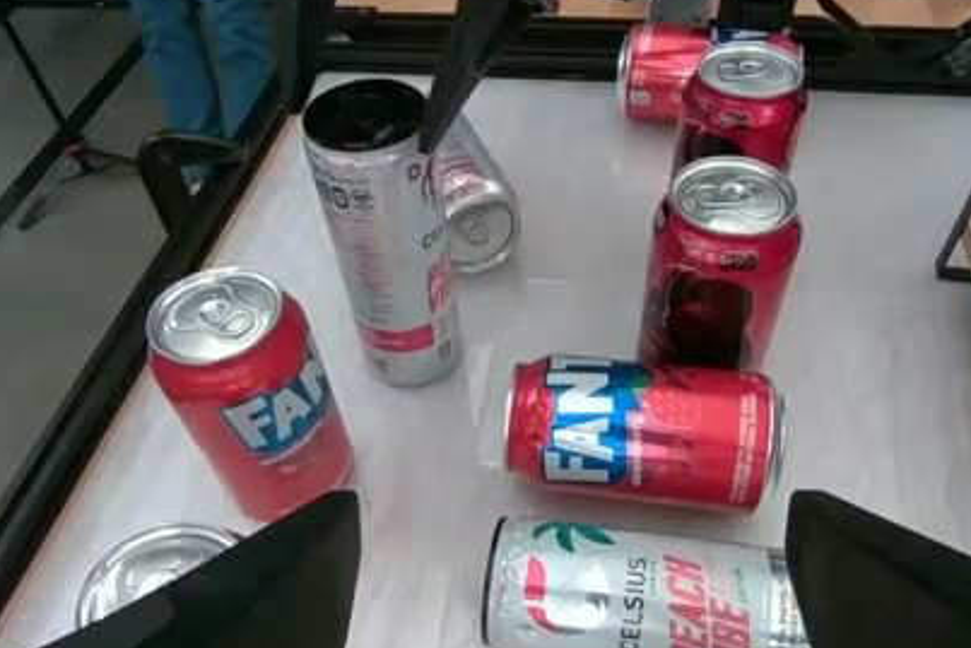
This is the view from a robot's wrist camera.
If the aim is to nudge the slim can at <610, 598> so it ends up further from the silver can at <362, 116>, should the gripper contact the slim can at <610, 598> on its right or left side from the camera's perspective?
=> left
Answer false or true: the smaller can at <625, 429> is to the left of the silver can at <362, 116>.
=> false
In a Cartesian frame with y pointing up over the image, would subtracting the y of the silver can at <362, 116> from the y of the smaller can at <625, 429> give a positive or negative number?
=> negative
If this photo were flipped upside down, would the silver can at <362, 116> appear below the slim can at <610, 598>?
=> yes
